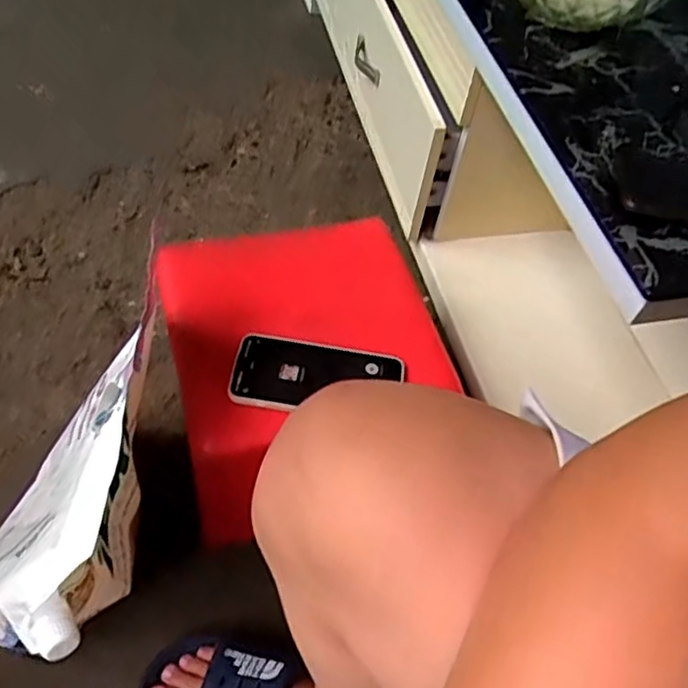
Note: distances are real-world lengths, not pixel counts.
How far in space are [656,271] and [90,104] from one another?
1178 millimetres

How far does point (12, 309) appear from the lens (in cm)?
102.2

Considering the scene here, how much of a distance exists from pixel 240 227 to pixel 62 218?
0.970 feet

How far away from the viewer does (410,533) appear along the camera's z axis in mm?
278

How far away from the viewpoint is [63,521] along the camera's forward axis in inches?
17.59

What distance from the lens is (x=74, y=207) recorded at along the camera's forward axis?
113.1 cm

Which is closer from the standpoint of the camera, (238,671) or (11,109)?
(238,671)

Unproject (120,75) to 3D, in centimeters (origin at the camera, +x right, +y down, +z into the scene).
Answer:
(-55.1, -66.3, 163.2)

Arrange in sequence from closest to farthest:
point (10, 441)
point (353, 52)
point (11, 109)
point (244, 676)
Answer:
point (244, 676) < point (10, 441) < point (353, 52) < point (11, 109)

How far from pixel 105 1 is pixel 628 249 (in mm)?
1594

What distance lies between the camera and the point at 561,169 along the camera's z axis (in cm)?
58.5

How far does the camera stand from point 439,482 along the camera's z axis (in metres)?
0.284

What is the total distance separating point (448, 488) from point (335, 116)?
3.919 ft

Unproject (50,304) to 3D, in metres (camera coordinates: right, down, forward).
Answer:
(-0.457, -0.061, 1.030)

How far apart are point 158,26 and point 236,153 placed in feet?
2.251

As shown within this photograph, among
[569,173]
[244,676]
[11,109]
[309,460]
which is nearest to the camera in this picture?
[309,460]

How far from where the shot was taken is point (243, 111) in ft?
4.388

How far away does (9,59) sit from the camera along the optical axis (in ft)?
4.227

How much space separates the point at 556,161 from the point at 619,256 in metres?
0.120

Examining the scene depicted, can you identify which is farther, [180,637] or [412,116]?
[412,116]

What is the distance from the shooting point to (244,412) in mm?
621

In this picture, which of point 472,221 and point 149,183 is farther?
point 149,183

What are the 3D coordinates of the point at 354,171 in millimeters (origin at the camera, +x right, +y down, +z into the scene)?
(22, -344, 1319)
